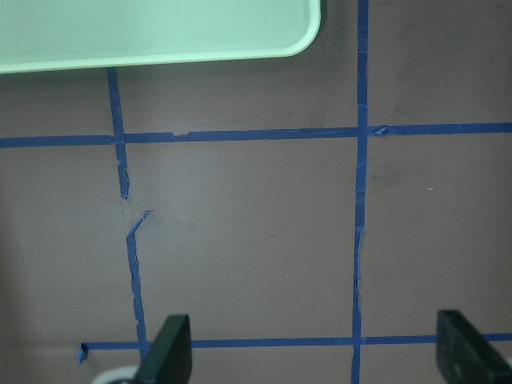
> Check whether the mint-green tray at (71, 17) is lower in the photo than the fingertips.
no
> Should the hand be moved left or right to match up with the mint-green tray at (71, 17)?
left
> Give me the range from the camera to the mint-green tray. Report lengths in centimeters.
37.8
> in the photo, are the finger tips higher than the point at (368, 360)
yes
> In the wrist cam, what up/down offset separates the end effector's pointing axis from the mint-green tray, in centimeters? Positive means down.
-18.3
